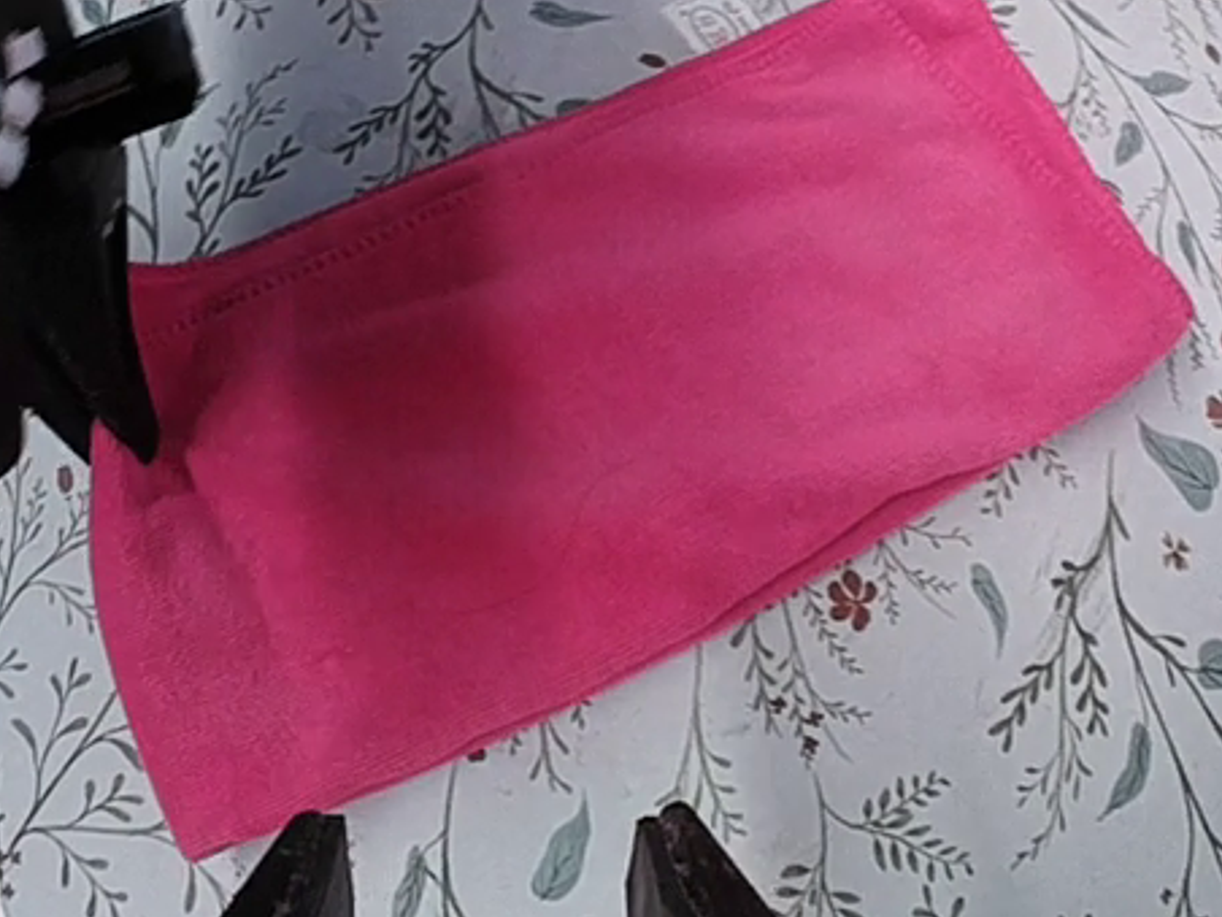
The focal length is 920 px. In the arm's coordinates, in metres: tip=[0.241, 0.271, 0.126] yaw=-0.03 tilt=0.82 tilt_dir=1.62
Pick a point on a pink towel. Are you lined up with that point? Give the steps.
Pink towel: at (542, 409)
Going straight down, the gripper lands at: (534, 779)
Gap right in the image ≈ 0.005 m
Gap up in the image ≈ 0.089 m
Image right, in the arm's axes = (cos(yaw), sin(yaw)) = (cos(-0.03), sin(-0.03)) = (1.000, -0.030)
Image up, in the arm's axes = (-sin(yaw), cos(yaw)) = (0.030, 1.000)
Move = gap right × image right + gap up × image up = 0.005 × (1.000, -0.030) + 0.089 × (0.030, 1.000) = (0.008, 0.089) m
Target = tip + move = (0.241, 0.271) + (0.008, 0.089) = (0.249, 0.360) m
Distance to move = √(0.008² + 0.089²) = 0.089 m
Lined up (within 0.02 m)? 0.089 ≥ 0.02, so no
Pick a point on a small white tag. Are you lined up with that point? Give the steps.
Small white tag: at (717, 17)
Going straight down, the gripper lands at: (534, 779)
Gap right in the image ≈ 0.070 m
Gap up in the image ≈ 0.225 m
Image right, in the arm's axes = (cos(yaw), sin(yaw)) = (cos(-0.03), sin(-0.03)) = (1.000, -0.030)
Image up, in the arm's axes = (-sin(yaw), cos(yaw)) = (0.030, 1.000)
Move = gap right × image right + gap up × image up = 0.070 × (1.000, -0.030) + 0.225 × (0.030, 1.000) = (0.077, 0.223) m
Target = tip + move = (0.241, 0.271) + (0.077, 0.223) = (0.318, 0.494) m
Distance to move = √(0.077² + 0.223²) = 0.236 m
Lined up (within 0.02 m)? 0.236 ≥ 0.02, so no
